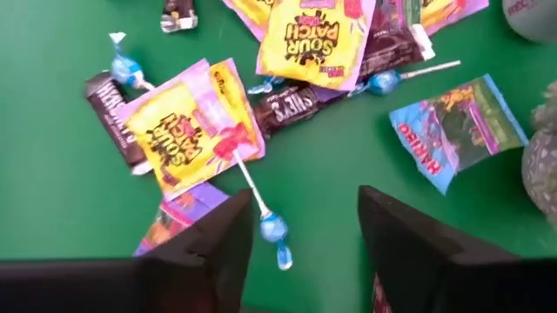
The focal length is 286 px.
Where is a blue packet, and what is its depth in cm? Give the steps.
Position in the image: (452, 130)
Opposite edges: (412, 157), (505, 101)
Apparent span = √((505 - 412)² + (157 - 101)²) = 109 px
True span ≈ 7.7 cm
Depth = focal length · true span / apparent span = 286 · 7.7 / 109 = 20.2 cm
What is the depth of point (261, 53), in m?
0.209
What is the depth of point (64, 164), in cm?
22.9
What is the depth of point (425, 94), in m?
0.231
